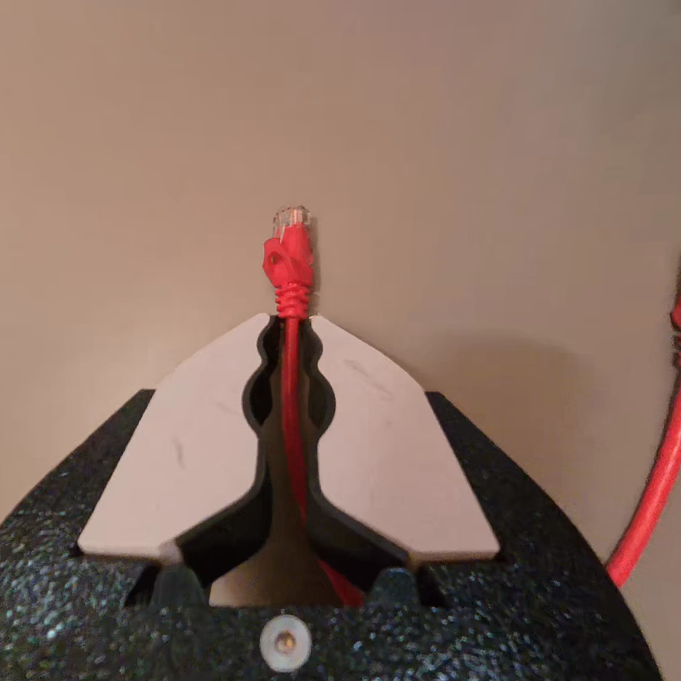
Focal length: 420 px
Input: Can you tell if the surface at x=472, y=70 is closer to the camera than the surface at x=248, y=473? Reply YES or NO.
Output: NO
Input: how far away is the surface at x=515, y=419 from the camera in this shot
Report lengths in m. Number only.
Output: 0.146
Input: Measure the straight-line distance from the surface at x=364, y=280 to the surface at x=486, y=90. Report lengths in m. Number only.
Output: 0.082
